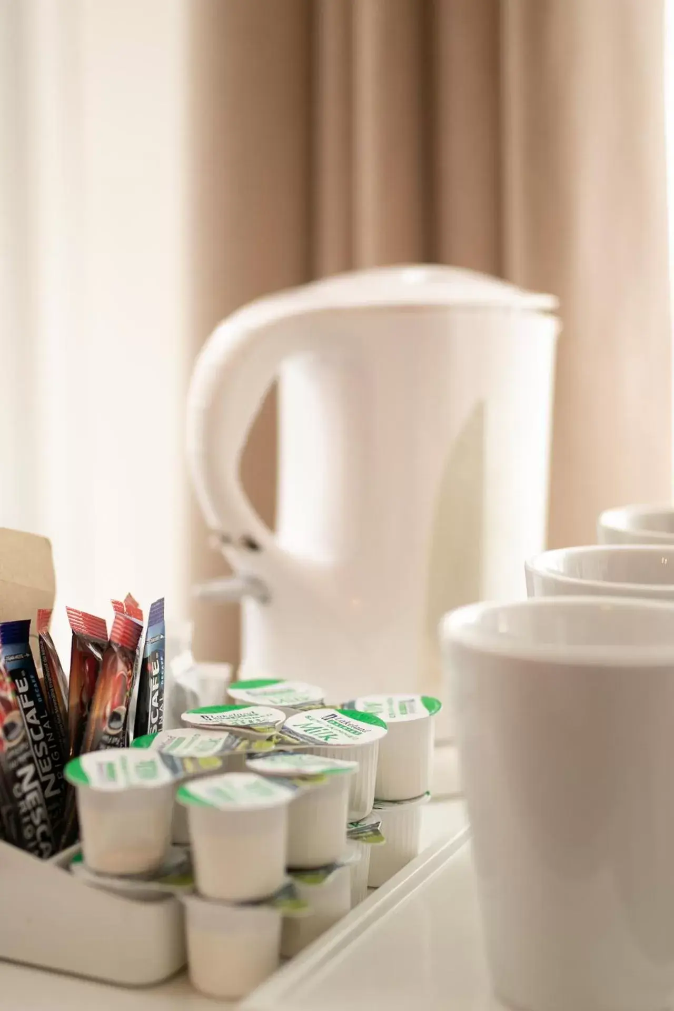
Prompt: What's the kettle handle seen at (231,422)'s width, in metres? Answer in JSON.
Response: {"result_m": 0.028}

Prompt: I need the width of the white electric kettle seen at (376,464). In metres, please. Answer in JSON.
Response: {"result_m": 0.193}

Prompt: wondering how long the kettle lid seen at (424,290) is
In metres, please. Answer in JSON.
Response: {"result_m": 0.115}

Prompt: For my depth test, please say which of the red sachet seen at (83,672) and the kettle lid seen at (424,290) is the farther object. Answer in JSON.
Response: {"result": "kettle lid"}

